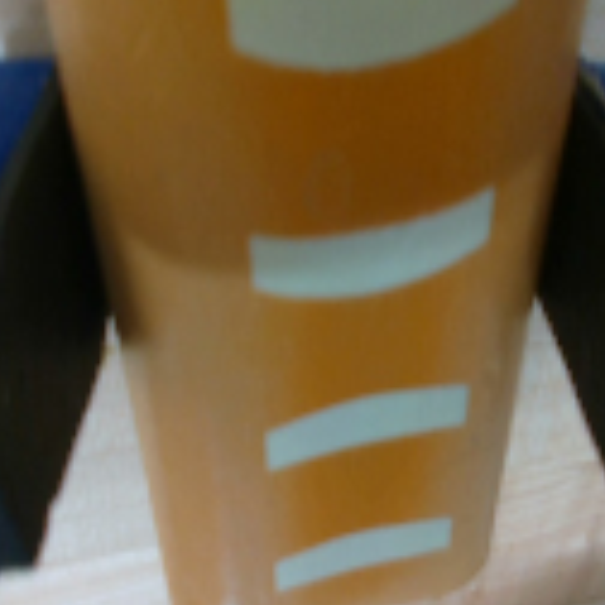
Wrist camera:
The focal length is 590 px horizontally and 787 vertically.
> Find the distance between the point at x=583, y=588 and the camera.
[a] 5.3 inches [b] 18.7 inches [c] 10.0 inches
a
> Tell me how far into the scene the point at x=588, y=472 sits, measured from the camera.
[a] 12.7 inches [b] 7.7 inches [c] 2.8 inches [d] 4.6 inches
d
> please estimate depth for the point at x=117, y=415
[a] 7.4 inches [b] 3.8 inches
b
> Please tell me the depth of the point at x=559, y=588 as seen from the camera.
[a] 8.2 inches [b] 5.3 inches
b
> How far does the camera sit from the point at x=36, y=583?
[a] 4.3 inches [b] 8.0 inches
a
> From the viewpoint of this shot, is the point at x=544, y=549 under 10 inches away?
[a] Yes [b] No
a
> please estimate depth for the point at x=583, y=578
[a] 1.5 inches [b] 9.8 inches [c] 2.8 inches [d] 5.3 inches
d
